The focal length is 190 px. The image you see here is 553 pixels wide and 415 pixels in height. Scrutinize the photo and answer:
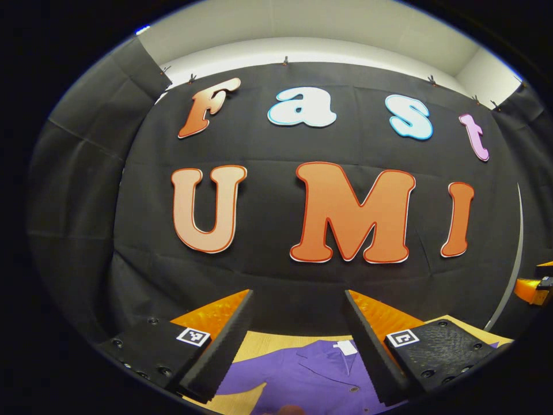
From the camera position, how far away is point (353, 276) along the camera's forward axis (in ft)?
1.67

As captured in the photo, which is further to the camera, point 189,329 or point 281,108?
point 281,108

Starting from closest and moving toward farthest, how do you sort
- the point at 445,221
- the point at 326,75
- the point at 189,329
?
1. the point at 189,329
2. the point at 445,221
3. the point at 326,75

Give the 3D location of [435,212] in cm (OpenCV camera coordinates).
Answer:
(51.6, 1.4, 43.8)

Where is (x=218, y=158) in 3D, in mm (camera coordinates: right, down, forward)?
(-208, -195, 604)

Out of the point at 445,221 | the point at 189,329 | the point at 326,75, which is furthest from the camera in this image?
the point at 326,75

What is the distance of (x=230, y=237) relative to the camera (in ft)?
1.86

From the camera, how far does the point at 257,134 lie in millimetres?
586

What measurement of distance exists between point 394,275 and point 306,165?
488 mm

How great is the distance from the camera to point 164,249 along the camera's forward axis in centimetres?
60.9

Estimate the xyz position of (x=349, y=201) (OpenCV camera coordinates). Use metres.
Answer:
(0.208, -0.021, 0.492)

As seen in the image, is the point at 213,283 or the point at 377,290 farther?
the point at 213,283

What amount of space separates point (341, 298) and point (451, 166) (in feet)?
2.26

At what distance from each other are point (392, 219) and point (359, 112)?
1.422 ft

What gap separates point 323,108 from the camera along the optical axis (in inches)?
21.86

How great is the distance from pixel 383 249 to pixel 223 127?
726 millimetres

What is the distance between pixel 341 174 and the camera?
0.50 m

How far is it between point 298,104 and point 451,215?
723 mm

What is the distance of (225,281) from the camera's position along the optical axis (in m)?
0.58

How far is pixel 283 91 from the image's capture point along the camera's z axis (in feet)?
1.95

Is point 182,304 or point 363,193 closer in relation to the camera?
point 363,193

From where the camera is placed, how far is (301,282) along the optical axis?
0.53 metres

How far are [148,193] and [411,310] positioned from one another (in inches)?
47.38
